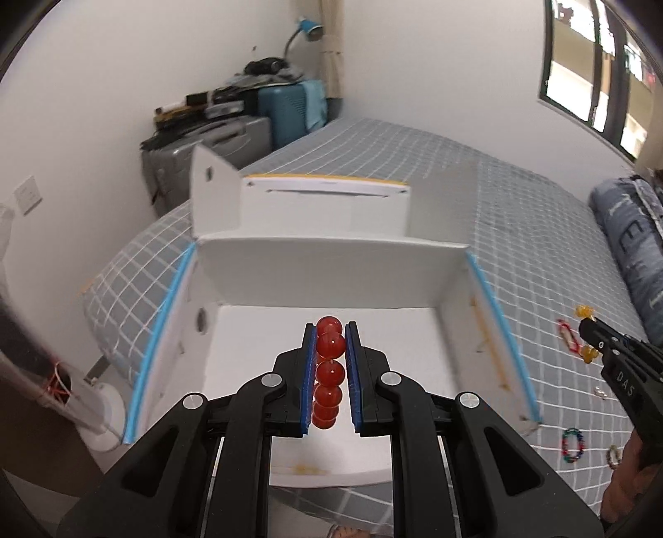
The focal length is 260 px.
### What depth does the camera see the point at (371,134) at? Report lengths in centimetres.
100.0 cm

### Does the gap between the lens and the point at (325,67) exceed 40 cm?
yes

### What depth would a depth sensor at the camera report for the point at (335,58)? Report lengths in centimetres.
88.7 cm

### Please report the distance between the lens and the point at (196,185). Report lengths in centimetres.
26.7 cm

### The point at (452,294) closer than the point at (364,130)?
yes

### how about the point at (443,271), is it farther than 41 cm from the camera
no

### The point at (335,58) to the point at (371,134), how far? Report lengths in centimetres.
44.7 cm

